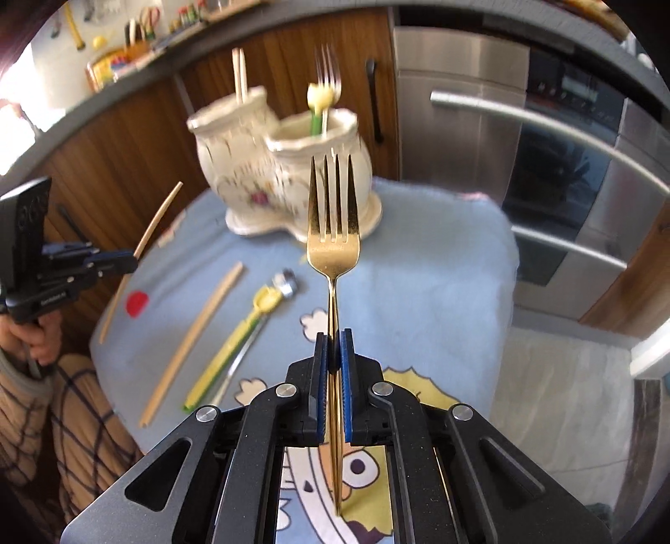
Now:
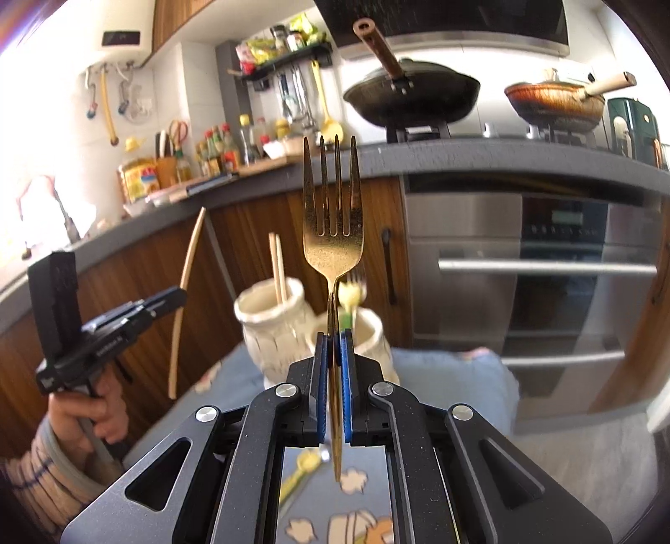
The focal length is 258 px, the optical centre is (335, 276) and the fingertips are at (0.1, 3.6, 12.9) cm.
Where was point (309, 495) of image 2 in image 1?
[265, 342]
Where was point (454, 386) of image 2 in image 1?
[448, 228]
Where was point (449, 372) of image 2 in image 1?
[442, 208]
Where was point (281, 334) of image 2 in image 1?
[234, 135]
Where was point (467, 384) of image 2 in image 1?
[463, 225]
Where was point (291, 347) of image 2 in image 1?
[247, 151]
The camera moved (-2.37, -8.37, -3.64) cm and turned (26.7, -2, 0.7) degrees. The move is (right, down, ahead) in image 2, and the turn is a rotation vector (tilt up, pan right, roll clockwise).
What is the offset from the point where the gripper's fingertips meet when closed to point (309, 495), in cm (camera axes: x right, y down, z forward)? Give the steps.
Match in image 1: (265, 342)
Lens distortion: too large to triangulate
Estimated depth ≈ 19.6 cm
Right of the camera ≈ -2.7 cm
Down from the camera ≈ 22.8 cm
Offset = (right, down, depth) − fingertips = (-2.7, 22.8, 19.6) − (0.1, 3.6, 12.9) = (-2.8, 19.2, 6.7) cm
If I closed now, would that point be between the fingertips? no
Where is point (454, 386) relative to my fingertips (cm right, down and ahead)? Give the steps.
Match in image 1: (448, 228)
Lens distortion: too large to triangulate
Estimated depth ≈ 28.9 cm
Right of the camera ≈ 15.5 cm
Down from the camera ≈ 14.3 cm
Offset = (right, down, depth) − fingertips = (15.5, 14.3, 28.9) − (0.1, 3.6, 12.9) = (15.4, 10.7, 16.0) cm
If I closed now, would that point be between the fingertips? no
